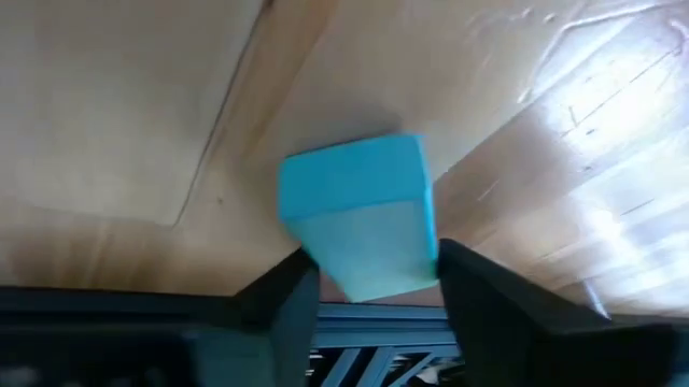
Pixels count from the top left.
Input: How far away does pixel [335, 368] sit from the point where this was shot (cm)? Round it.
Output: 22 cm
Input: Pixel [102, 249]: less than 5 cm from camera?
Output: no
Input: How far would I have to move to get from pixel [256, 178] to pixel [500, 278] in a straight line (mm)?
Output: 65 mm
